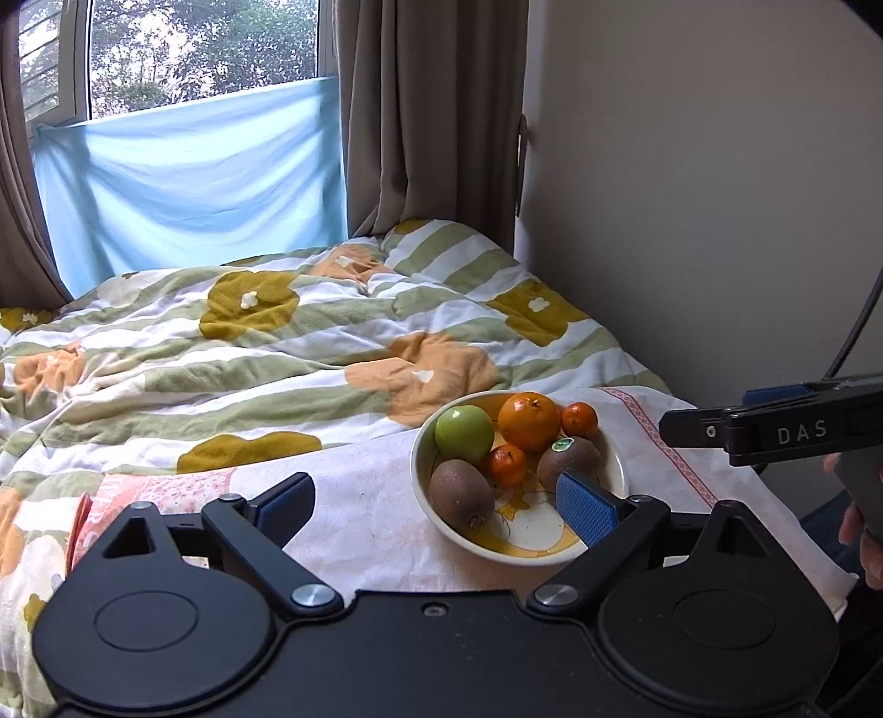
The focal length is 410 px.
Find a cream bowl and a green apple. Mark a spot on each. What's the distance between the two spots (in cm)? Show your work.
Cream bowl: at (613, 459), depth ≈ 36.3 cm
Green apple: at (464, 434), depth ≈ 36.3 cm
Gap in the image plane ≈ 14.7 cm
Depth gap = 36.3 - 36.3 = 0.0 cm
Distance = √(gap in the image plane² + depth gap²) = √(14.7² + 0.0²) = 14.7 cm
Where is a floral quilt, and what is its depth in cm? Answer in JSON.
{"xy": [276, 354], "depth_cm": 78.8}
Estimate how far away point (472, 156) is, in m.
1.249
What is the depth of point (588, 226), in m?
1.110
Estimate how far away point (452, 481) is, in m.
0.328
